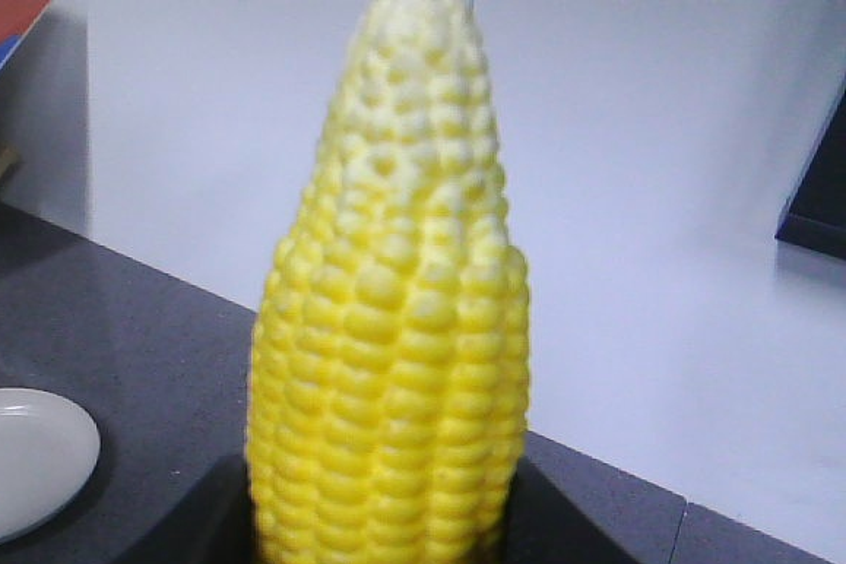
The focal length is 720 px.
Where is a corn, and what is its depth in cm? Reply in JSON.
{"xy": [389, 390], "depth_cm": 9.0}
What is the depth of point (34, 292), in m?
0.941
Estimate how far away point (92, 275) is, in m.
0.996
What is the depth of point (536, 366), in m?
0.779
